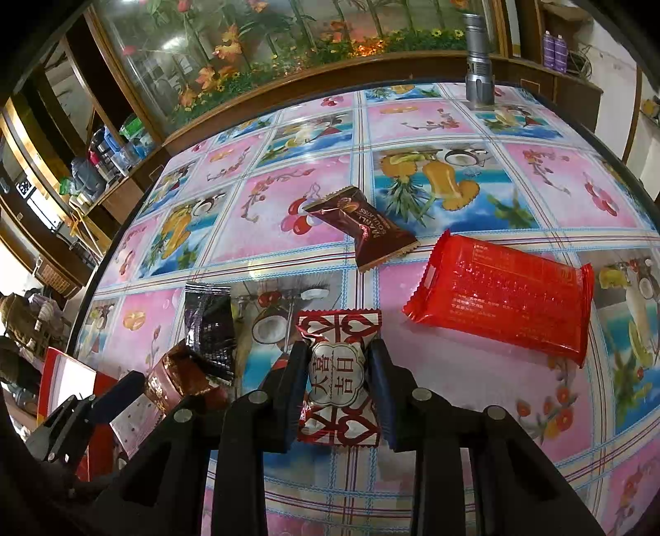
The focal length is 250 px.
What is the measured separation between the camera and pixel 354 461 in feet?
0.33

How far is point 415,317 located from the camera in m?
0.12

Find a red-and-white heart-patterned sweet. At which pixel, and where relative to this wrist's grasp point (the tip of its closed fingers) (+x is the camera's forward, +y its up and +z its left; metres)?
(336,371), offset (-0.023, -0.002, 0.001)

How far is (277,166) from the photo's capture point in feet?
0.87

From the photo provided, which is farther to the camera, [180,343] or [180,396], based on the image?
[180,343]

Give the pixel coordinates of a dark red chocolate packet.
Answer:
[365,225]

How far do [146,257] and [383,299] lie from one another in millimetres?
298

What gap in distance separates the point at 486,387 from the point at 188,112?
146.6 cm

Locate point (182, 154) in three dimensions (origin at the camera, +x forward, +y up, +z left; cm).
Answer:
(43.8, 29.1, 34.8)

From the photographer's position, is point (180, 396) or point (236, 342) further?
point (236, 342)

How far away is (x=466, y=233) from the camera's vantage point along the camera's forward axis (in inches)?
5.95

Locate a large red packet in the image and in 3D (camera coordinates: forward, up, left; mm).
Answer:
(503, 297), at (107, -7, -83)

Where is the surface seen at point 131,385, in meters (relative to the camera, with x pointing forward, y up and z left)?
(0.126, -0.073, 0.147)

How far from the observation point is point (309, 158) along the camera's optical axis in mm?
257

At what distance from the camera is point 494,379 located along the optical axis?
102 mm

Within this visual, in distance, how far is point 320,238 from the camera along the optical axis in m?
0.18

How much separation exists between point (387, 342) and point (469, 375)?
0.05 metres

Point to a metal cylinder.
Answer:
(479,62)

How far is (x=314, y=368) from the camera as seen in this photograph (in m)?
0.11

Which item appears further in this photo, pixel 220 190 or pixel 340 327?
pixel 220 190

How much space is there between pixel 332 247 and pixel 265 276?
5.2 cm
